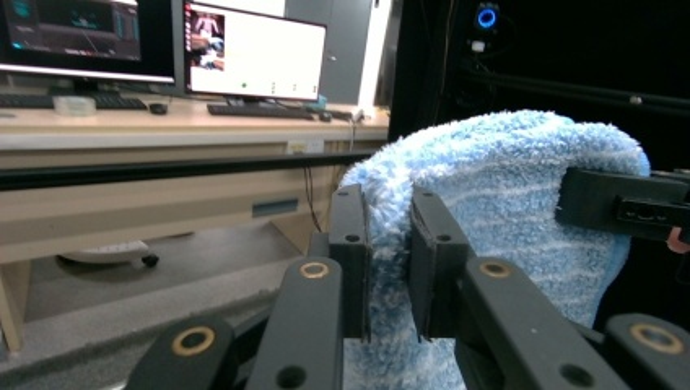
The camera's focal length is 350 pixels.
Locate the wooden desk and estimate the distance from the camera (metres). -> (122, 132), 1.05m
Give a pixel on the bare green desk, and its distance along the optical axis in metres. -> I can't find the bare green desk in this picture.
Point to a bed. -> The camera can't see the bed from here.
